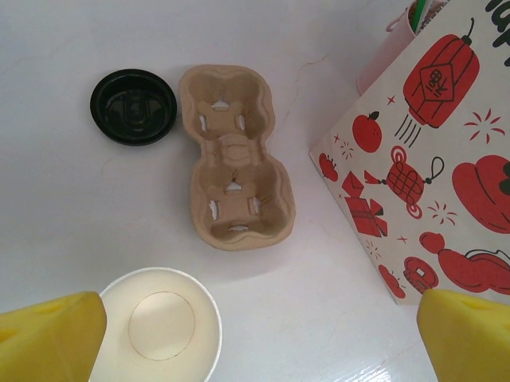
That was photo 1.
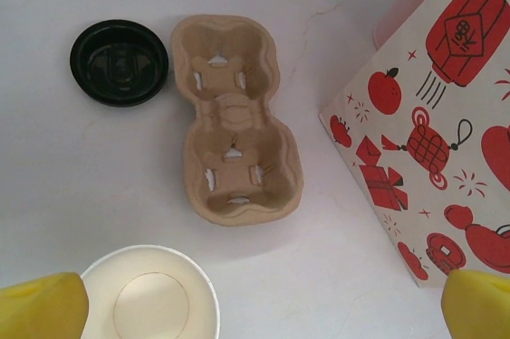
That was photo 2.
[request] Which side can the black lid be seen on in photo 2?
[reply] left
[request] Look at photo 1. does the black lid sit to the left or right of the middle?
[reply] left
